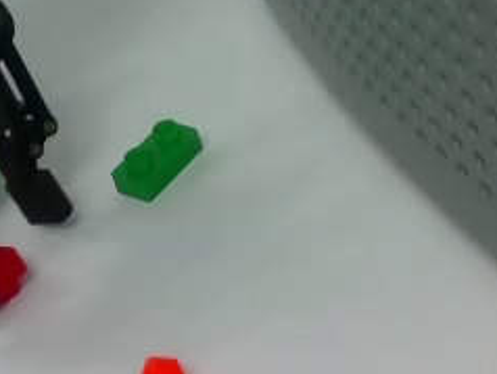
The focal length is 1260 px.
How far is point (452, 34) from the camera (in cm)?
30.9
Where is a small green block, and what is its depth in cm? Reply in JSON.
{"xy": [170, 149], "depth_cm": 44.2}
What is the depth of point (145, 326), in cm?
38.9
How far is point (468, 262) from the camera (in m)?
0.369
